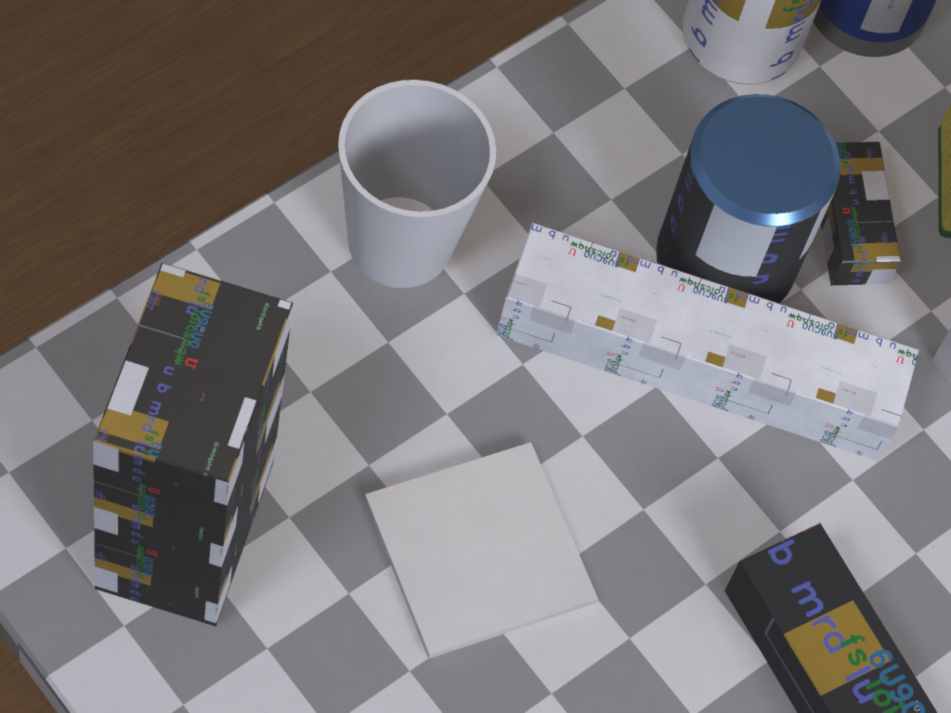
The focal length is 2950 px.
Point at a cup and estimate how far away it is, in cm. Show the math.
Position in the image: (411, 170)
Endpoints: (339, 147), (471, 213)
Apparent span = √((471 - 339)² + (213 - 147)²) = 148 px
Real span ≈ 7.1 cm
Distance from the camera = focal length × real span / apparent span = 2950 × 7.1 / 148 = 141.5 cm
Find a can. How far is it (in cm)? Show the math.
Position in the image: (750, 195)
Endpoints: (721, 284), (786, 99)
Apparent span = √((786 - 721)² + (284 - 99)²) = 196 px
Real span ≈ 9.8 cm
Distance from the camera = focal length × real span / apparent span = 2950 × 9.8 / 196 = 147.5 cm
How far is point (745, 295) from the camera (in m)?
1.473
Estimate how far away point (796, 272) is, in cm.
149.3
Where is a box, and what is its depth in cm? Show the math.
Position in the image: (708, 343)
Endpoints: (512, 278), (903, 406)
Apparent span = √((903 - 512)² + (406 - 278)²) = 411 px
Real span ≈ 20.3 cm
Distance from the camera = focal length × real span / apparent span = 2950 × 20.3 / 411 = 145.7 cm
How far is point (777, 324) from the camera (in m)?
1.468
